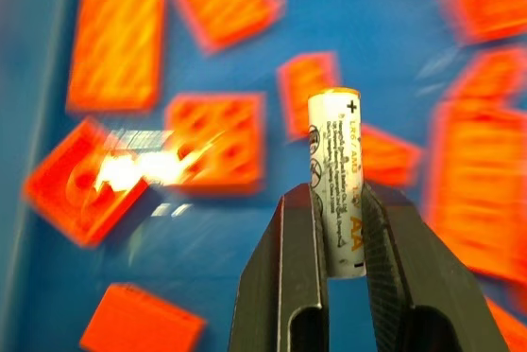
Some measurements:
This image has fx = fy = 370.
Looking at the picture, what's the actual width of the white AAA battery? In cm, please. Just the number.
1.3
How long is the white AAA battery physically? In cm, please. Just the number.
4.8
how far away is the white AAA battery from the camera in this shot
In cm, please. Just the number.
9.3
